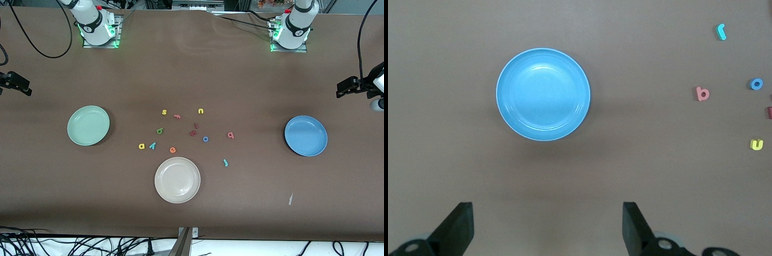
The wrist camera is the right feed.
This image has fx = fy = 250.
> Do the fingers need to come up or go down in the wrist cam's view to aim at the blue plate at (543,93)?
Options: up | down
up
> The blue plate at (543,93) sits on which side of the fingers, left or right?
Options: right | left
left
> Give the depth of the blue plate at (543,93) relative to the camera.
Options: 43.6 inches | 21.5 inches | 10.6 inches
21.5 inches
